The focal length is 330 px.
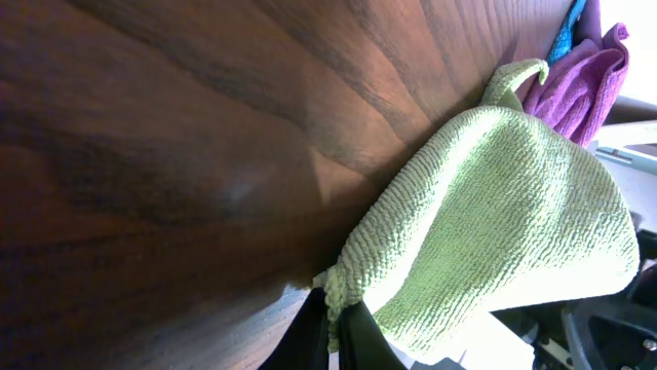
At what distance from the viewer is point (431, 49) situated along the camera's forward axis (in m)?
0.107

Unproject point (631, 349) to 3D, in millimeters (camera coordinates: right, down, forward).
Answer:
(180, 98, 198)

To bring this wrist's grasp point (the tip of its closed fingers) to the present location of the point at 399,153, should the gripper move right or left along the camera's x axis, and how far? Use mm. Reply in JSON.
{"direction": "right", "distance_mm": 26}

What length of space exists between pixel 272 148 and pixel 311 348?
0.125 ft

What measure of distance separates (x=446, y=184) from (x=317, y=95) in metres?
0.081

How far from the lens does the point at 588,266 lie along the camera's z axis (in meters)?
0.130

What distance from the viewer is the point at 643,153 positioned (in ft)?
6.098

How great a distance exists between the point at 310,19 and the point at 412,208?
73mm

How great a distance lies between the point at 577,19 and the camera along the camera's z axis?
44.2 cm

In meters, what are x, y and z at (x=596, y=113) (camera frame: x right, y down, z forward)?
(0.331, -0.090, 0.411)

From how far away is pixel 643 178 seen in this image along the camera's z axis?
2.230 metres

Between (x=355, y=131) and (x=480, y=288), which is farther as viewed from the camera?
(x=480, y=288)

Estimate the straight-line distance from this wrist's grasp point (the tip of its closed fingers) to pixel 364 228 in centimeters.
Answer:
2.6

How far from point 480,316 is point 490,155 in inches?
2.61

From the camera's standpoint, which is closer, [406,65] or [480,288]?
[406,65]

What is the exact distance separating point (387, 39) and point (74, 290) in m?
0.080

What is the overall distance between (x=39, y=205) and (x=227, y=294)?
1.68 inches

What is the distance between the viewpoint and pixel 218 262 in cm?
6.5

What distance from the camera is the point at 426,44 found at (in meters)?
0.103

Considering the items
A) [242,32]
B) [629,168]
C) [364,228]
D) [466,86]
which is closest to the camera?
[242,32]

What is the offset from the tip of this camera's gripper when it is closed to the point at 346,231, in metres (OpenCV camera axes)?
(0.006, -0.018, 0.017)

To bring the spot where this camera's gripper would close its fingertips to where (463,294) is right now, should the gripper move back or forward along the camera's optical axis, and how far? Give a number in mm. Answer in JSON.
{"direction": "forward", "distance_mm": 27}

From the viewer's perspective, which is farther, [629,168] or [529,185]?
[629,168]

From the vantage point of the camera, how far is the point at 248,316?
0.083 meters

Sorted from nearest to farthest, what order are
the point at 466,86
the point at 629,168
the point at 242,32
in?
1. the point at 242,32
2. the point at 466,86
3. the point at 629,168

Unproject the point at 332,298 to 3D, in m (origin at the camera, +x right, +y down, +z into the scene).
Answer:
(0.000, 0.028, 0.084)

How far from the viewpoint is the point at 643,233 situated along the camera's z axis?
0.806 feet
